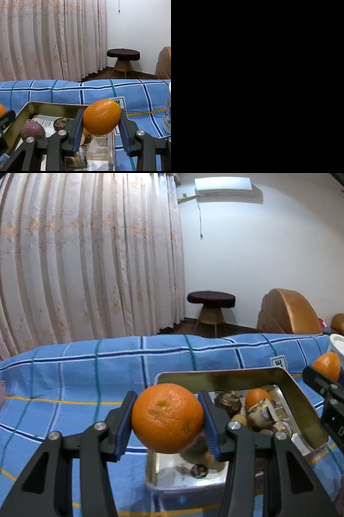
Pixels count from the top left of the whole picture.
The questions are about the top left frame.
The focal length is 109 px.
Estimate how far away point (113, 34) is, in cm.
222.0
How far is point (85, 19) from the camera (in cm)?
163.6
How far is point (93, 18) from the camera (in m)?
1.749
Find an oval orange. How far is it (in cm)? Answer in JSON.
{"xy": [101, 117], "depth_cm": 9.1}
